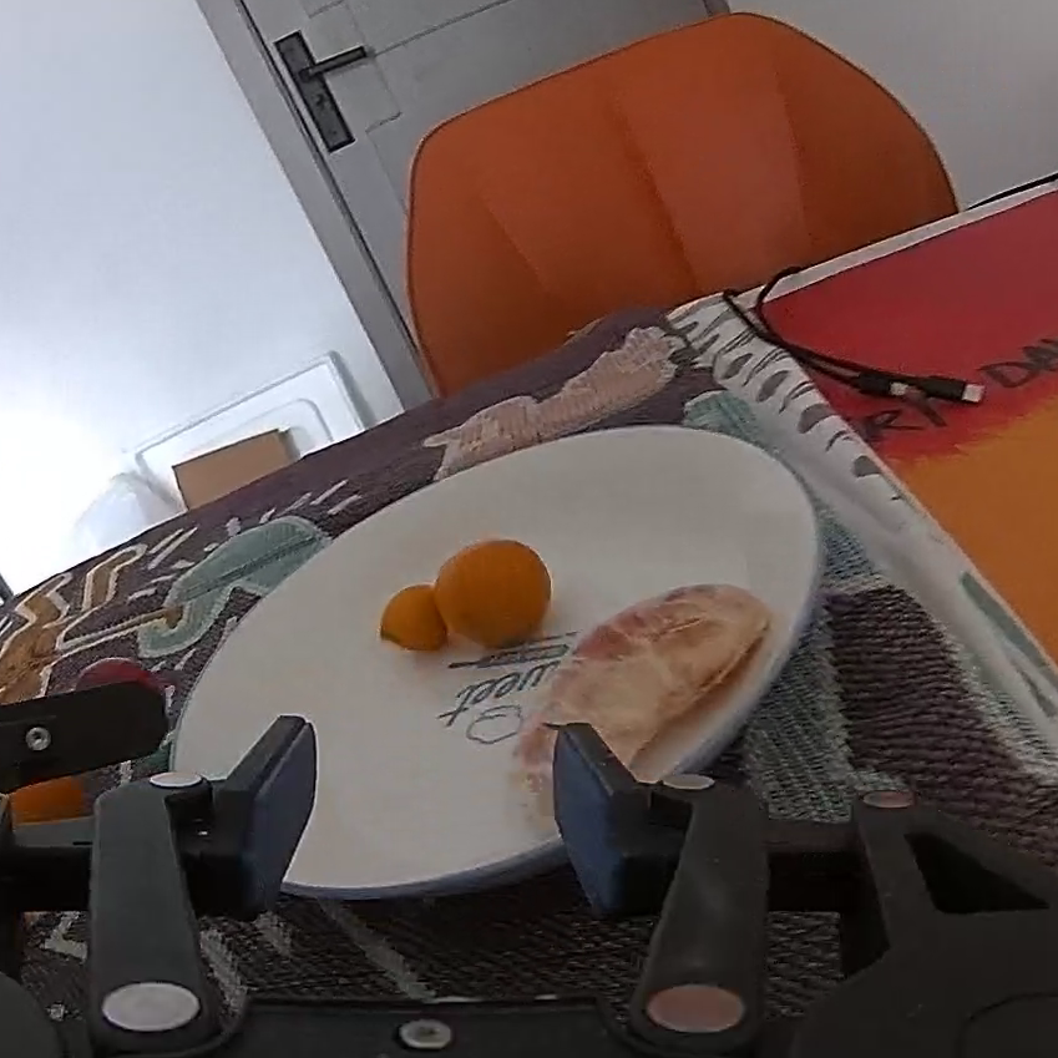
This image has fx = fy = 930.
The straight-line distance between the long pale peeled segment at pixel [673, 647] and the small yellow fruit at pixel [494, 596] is 2.8 inches.
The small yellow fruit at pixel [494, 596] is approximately 1.5 inches in width.
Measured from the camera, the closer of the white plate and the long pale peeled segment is the long pale peeled segment.
